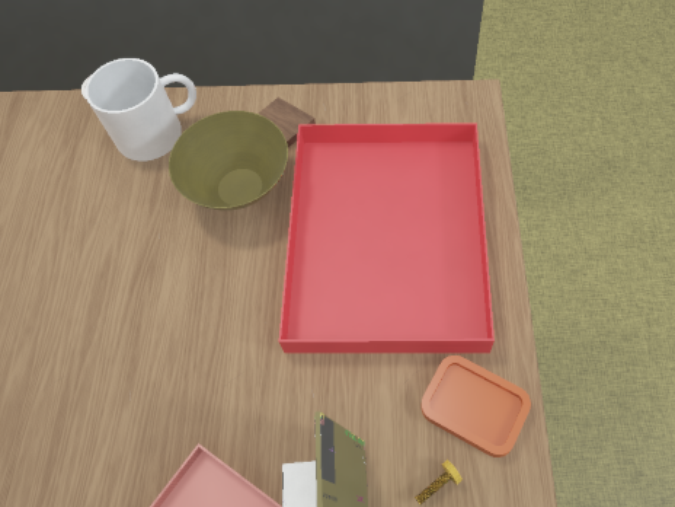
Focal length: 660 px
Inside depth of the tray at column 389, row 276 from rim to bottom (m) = 0.037
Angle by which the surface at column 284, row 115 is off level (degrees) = 10
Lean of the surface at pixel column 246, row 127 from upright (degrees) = 30
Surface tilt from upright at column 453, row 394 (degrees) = 90
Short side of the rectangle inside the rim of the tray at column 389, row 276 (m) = 0.225
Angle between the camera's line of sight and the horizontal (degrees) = 62
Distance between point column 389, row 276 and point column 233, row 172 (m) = 0.252
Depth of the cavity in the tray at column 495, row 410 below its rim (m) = 0.008
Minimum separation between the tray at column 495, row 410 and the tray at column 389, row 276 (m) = 0.008
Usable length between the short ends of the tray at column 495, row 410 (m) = 0.087
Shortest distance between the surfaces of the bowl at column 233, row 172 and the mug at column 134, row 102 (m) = 0.046
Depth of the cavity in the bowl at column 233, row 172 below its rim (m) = 0.066
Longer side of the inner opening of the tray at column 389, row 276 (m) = 0.287
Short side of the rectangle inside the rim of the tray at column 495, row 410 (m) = 0.058
